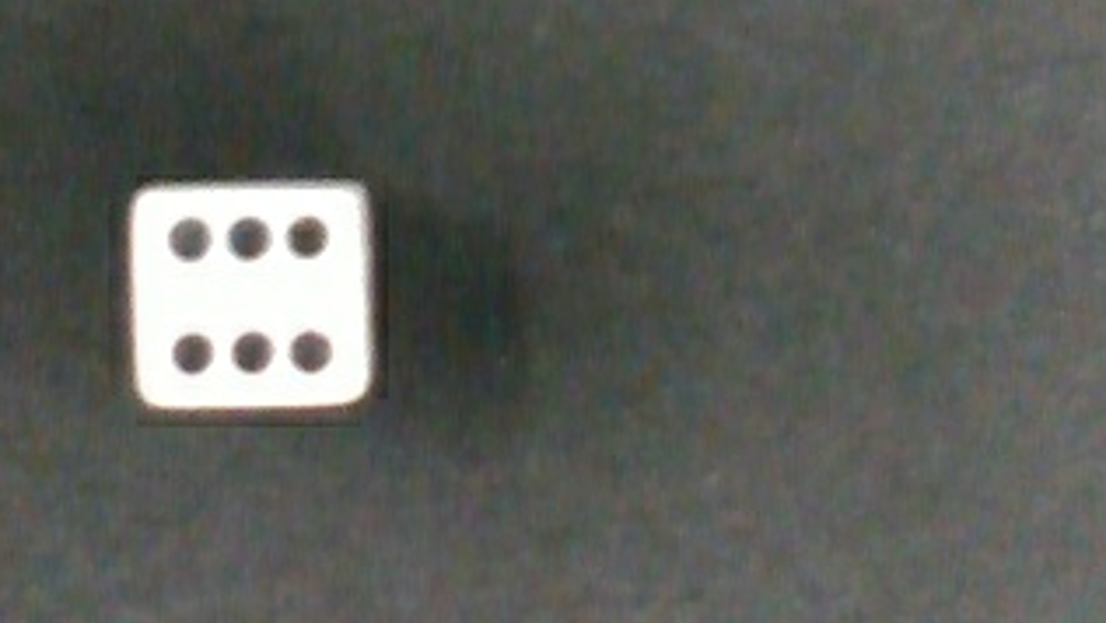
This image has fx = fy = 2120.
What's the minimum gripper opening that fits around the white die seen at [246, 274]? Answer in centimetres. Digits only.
1.7
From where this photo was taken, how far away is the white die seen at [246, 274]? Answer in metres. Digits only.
0.152
